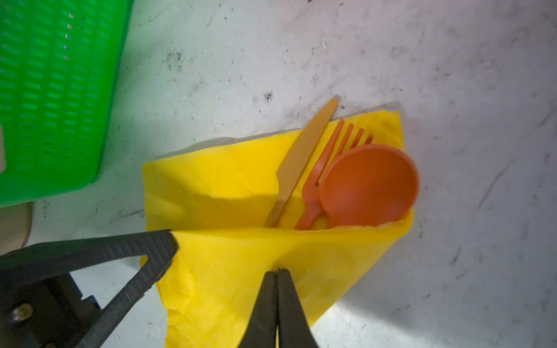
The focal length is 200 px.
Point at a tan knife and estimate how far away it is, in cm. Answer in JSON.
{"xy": [300, 151], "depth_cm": 11.5}
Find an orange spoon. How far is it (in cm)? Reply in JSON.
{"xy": [370, 184], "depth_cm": 9.8}
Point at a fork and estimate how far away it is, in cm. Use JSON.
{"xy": [310, 191], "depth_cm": 11.2}
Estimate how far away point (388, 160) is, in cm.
9.3
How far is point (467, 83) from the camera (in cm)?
8.9
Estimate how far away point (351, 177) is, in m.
0.101
